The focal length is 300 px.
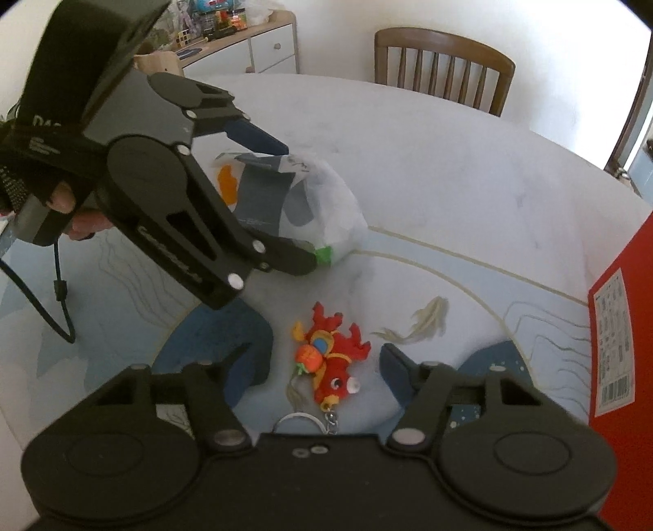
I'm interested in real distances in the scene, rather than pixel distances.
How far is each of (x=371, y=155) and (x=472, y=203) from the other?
10.6 centimetres

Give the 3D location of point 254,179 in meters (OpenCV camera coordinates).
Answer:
(-0.042, -0.065, 0.189)

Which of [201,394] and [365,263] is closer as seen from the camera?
[201,394]

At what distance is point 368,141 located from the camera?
290 mm

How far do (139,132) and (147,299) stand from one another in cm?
12.4

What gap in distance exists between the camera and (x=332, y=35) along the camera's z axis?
828 mm

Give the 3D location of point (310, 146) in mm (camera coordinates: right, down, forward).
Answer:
(-9, -133, 287)

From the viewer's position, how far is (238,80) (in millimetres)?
431

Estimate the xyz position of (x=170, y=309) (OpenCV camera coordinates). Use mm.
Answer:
(-101, 21, 188)

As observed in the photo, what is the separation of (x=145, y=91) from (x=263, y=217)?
0.11m

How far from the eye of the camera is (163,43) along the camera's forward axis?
1.963 feet

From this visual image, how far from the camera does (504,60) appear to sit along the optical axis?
1.967ft

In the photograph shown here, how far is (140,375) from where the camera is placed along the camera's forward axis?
7.7cm

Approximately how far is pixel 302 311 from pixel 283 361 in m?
0.03

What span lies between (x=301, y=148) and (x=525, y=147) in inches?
11.08

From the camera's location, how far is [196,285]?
117 mm

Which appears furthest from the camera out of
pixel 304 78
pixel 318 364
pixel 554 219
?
pixel 304 78

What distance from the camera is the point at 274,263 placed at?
16.1 cm

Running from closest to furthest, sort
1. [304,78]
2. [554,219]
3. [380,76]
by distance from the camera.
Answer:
[554,219], [304,78], [380,76]

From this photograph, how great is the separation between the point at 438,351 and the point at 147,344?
0.600 feet

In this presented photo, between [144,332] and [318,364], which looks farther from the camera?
[144,332]

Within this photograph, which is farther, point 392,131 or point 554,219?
point 392,131

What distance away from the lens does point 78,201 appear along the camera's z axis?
0.377 ft
